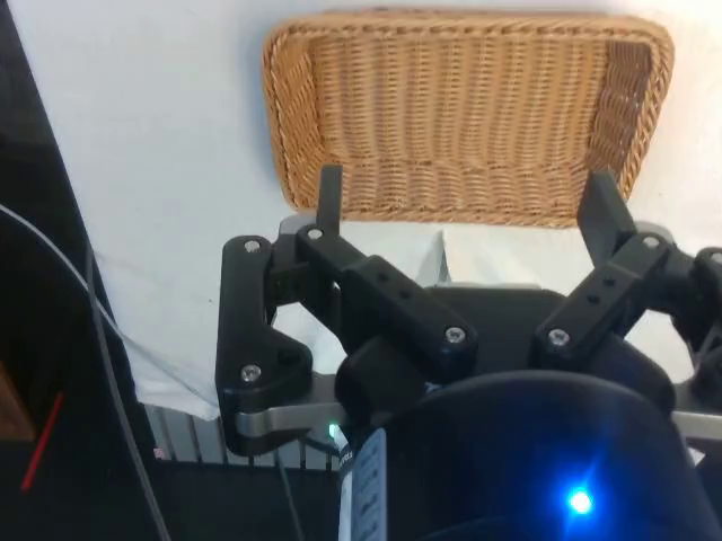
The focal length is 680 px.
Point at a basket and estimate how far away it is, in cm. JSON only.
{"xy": [455, 115], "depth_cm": 59.5}
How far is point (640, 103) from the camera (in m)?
0.529
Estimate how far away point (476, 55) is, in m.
0.554
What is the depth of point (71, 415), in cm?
111.4
